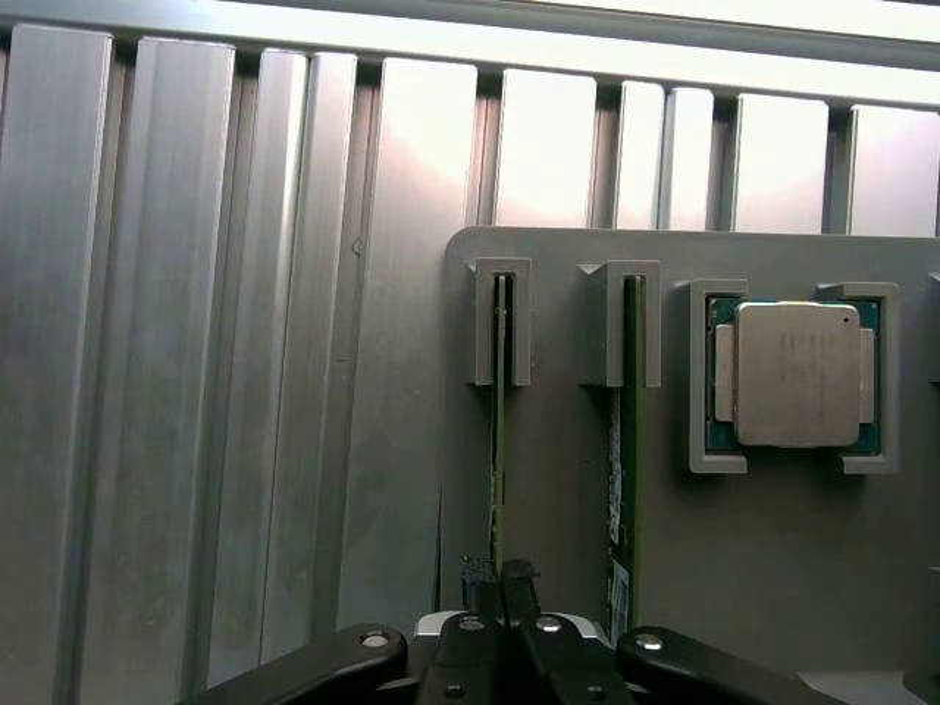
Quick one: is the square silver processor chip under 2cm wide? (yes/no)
no
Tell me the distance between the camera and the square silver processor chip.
17.0cm
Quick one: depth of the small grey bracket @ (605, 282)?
16.2cm
